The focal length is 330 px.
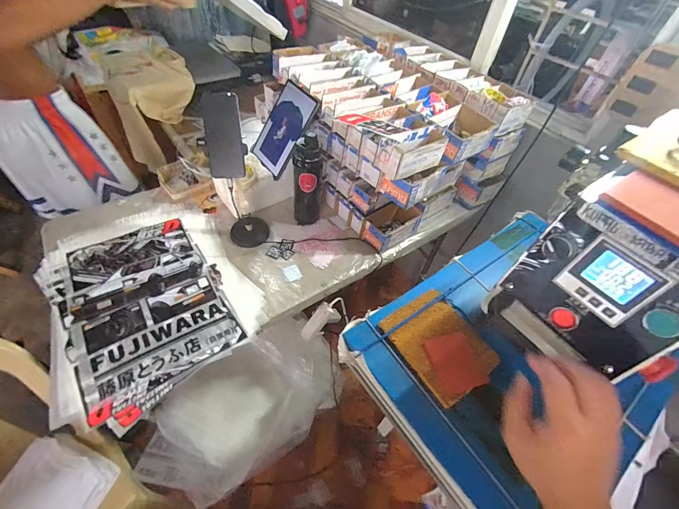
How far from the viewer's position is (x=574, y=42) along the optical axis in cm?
129.5

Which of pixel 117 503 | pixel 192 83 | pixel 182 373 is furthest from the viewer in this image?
pixel 192 83

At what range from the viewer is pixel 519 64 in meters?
1.092

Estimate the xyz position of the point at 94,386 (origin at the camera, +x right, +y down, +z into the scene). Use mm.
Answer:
(-489, 263, 648)

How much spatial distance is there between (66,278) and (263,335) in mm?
558

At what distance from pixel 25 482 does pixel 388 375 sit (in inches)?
36.22

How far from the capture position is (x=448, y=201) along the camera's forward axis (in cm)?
109.3

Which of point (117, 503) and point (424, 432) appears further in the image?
point (117, 503)

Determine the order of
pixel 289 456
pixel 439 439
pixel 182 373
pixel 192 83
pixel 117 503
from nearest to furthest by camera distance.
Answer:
pixel 439 439, pixel 182 373, pixel 117 503, pixel 289 456, pixel 192 83

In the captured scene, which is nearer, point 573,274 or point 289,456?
point 573,274

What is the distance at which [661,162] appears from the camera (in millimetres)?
363

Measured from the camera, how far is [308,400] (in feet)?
3.246

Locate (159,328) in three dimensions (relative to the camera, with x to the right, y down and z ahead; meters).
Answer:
(-0.406, 0.167, 0.733)

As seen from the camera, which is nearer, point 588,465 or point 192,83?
point 588,465

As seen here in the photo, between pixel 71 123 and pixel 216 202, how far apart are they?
0.498 m

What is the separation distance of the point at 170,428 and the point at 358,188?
2.795 feet

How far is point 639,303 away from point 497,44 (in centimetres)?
101.8

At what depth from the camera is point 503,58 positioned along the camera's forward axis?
42.34 inches

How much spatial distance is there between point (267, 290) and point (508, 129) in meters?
0.843

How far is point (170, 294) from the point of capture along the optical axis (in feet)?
2.593

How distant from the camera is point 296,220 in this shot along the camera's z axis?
3.294 ft

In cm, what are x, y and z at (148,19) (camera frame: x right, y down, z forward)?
(-123.3, -152.0, 210.0)

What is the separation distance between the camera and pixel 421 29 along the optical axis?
206.8 centimetres
